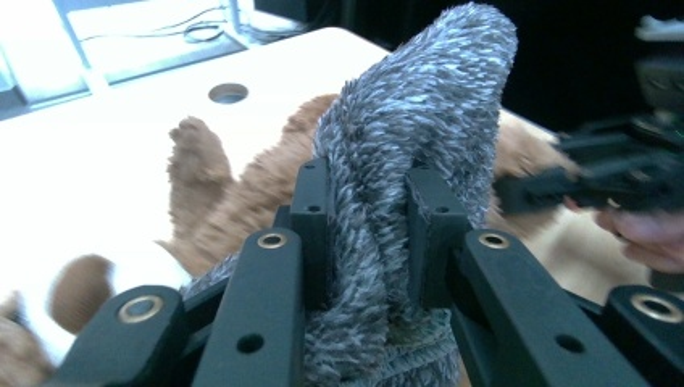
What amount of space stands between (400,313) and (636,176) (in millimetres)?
163

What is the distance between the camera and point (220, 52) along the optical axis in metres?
1.735

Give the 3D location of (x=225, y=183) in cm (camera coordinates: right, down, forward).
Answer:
(-7.4, -0.7, 22.1)

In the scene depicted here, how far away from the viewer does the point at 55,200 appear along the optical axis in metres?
0.288

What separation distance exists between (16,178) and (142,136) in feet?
0.345

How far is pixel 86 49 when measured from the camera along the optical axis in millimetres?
1605

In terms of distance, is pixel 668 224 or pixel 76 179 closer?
pixel 668 224

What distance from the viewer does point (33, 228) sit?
268mm

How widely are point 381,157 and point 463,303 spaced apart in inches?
1.82

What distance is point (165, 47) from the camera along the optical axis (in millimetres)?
1750

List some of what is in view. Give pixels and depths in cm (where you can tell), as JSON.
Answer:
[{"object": "bear", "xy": [244, 200]}, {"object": "grey cloth", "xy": [420, 105], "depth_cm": 10.5}]

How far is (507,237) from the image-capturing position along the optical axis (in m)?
0.077

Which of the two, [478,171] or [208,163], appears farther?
[208,163]

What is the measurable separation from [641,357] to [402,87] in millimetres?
85

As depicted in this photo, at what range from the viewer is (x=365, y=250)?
0.092 meters

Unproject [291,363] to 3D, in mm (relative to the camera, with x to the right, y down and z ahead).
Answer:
(-7, 24, 49)

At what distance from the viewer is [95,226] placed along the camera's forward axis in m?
0.274

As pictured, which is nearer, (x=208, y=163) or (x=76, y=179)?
(x=208, y=163)
